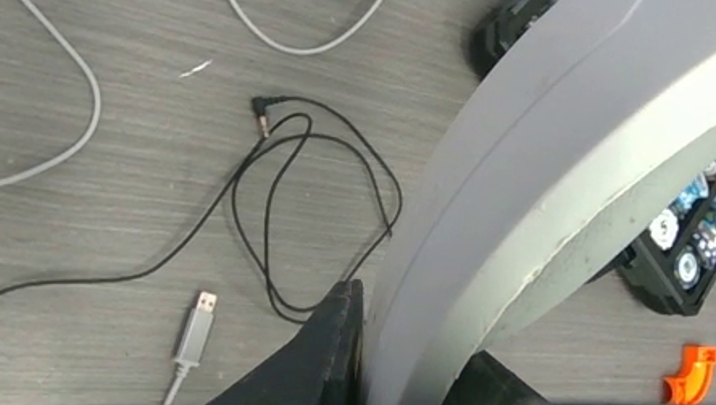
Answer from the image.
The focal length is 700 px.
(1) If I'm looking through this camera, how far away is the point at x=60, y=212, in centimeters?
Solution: 42.4 cm
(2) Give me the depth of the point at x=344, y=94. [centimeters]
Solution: 52.3 cm
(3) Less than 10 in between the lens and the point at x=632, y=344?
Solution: No
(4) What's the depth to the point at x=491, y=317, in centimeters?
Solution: 7.7 cm
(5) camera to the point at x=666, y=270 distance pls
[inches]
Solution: 24.1 in
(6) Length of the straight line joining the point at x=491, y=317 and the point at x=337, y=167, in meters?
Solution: 0.442 m
